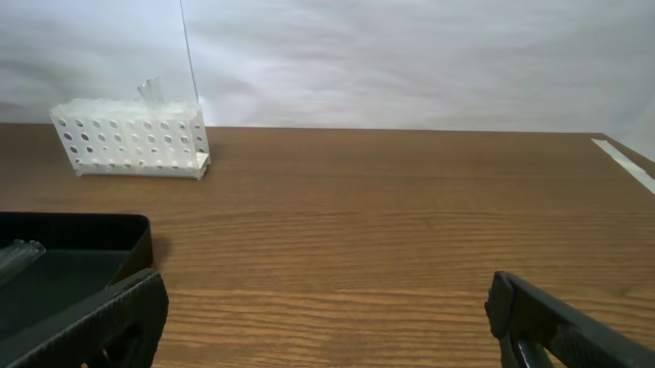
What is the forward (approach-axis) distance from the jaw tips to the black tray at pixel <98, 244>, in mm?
Around 193 millimeters forward.

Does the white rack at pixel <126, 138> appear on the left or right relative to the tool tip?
Should be left.

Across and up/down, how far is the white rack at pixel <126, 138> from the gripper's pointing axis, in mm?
To center the white rack at pixel <126, 138> on the tool axis, the gripper moves 271 millimeters left and 79 millimeters down.

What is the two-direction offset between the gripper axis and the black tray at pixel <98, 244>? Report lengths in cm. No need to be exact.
Move the gripper 24 centimeters left and 14 centimeters down.

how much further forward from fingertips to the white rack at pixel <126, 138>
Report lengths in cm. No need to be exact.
Still 34 centimeters.

